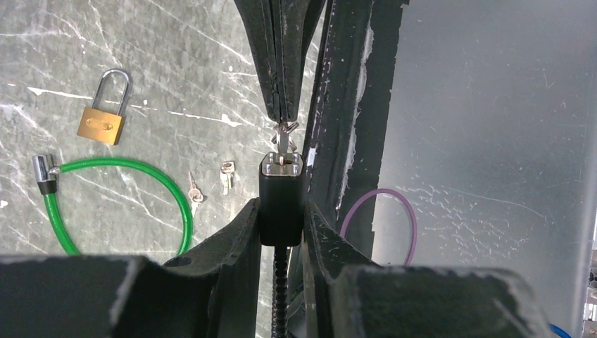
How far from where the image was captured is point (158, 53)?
47.5 centimetres

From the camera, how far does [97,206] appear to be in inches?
18.19

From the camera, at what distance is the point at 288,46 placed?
3.86 inches

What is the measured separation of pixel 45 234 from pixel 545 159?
2.670 feet

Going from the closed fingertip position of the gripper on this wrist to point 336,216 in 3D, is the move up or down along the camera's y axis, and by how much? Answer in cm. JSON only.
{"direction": "down", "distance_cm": 5.5}

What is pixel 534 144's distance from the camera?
0.509 metres

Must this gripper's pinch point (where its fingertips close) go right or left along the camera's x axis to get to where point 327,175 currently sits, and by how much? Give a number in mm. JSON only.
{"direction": "right", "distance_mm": 54}

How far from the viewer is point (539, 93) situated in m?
0.512

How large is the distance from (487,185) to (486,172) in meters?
0.022

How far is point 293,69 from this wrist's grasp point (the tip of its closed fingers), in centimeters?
7.0

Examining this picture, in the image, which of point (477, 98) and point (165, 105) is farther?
point (477, 98)

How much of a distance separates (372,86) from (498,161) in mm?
247

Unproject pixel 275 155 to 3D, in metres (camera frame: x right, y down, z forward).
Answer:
(-0.009, -0.006, 0.125)

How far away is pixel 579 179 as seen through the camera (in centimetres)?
51.4

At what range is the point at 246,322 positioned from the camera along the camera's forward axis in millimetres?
101

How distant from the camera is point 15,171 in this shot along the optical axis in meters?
0.456

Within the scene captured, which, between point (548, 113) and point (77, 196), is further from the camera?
point (548, 113)

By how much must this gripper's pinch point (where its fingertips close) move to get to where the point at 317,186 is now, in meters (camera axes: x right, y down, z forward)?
(0.038, 0.008, 0.334)

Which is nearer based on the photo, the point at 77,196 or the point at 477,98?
the point at 77,196

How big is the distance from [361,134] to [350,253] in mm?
420

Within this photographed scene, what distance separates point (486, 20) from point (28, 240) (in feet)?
2.665

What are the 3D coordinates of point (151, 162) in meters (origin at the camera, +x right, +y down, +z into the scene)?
(-0.227, -0.013, 0.469)

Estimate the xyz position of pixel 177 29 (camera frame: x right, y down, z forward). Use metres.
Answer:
(-0.191, -0.223, 0.478)

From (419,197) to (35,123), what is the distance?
0.611 metres

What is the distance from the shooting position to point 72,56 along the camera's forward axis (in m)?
0.466
